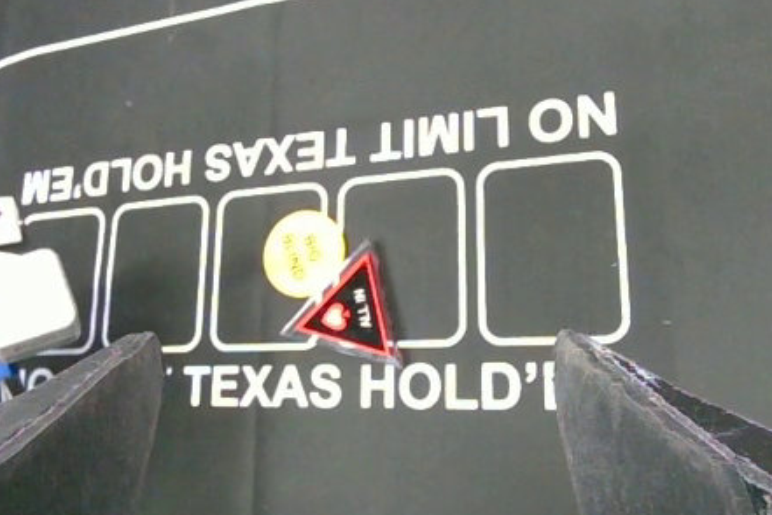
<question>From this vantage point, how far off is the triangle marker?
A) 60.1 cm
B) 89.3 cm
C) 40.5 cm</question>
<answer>C) 40.5 cm</answer>
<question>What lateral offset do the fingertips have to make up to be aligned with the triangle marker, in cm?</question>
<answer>Left 0.7 cm</answer>
